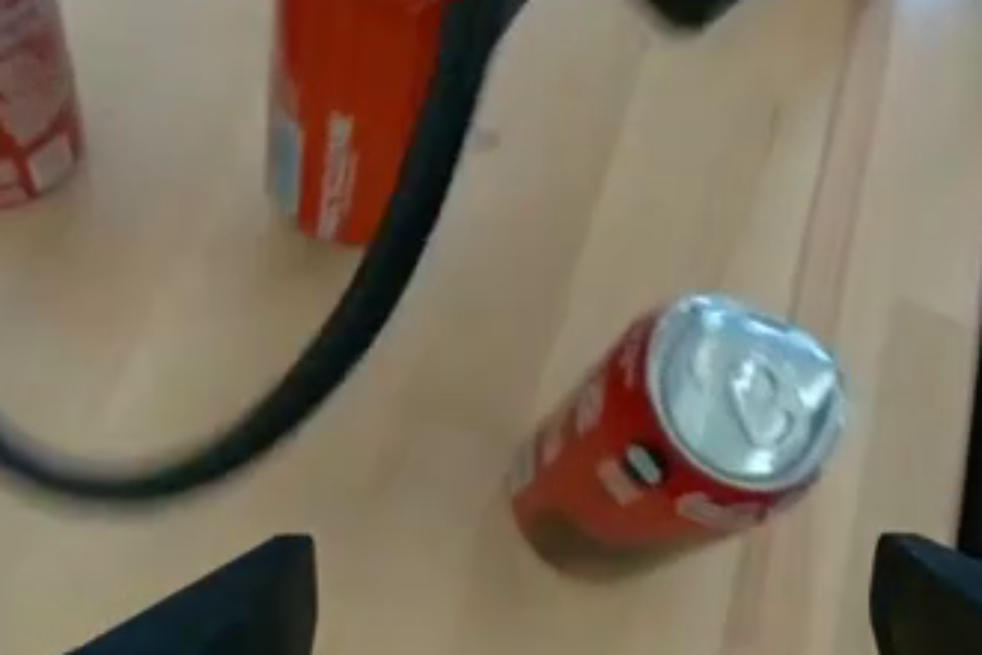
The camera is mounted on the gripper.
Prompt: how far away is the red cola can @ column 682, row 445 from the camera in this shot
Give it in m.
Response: 0.243 m.

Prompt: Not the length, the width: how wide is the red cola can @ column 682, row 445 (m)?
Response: 0.060 m

